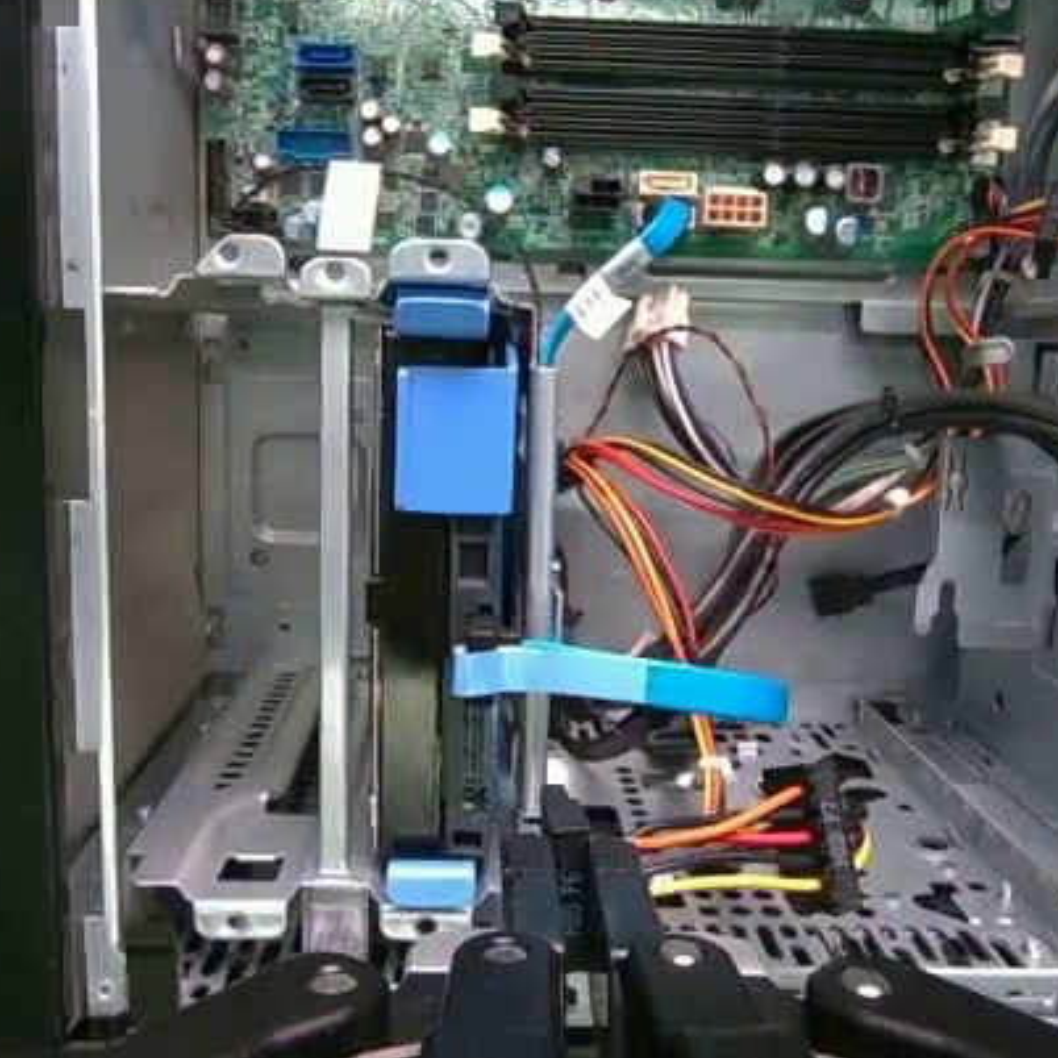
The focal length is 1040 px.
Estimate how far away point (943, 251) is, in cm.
30.5
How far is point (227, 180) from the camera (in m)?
0.31
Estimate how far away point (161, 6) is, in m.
0.28
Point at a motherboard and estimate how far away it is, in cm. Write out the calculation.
Pixel: (577, 32)
Opposite edges: (198, 43), (1009, 54)
Apparent span = √((1009 - 198)² + (54 - 43)²) = 811 px
True span ≈ 23.6 cm
Distance from the camera = focal length × true span / apparent span = 1040 × 23.6 / 811 = 30.3 cm
